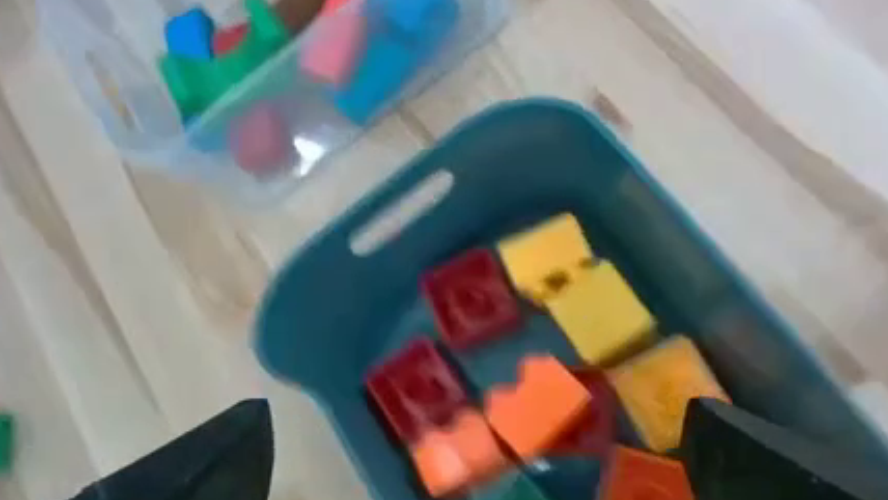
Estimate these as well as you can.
Q1. Is the red block at (467, 291) small enough across to fit a 2.1 centimeters opening? Answer in JSON.
A1. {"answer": false}

Q2. Is the yellow bar block at (596, 310) small enough across to fit a 4.1 centimeters opening? Answer in JSON.
A2. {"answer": true}

Q3. Is the orange block at (538, 407) small enough across to fit a 1 centimeter opening? Answer in JSON.
A3. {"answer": false}

Q4. What is the maximum extent of the orange block at (538, 407)? (in cm) Answer in JSON.
A4. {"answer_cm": 3.3}

Q5. Please identify which of the orange block at (538, 407) and the red block at (467, 291) is nearest the camera. Answer in JSON.
A5. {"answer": "orange block"}

Q6. How far is the red block at (467, 291) away from the yellow bar block at (596, 310)? (in cm) Answer in JSON.
A6. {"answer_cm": 5.4}

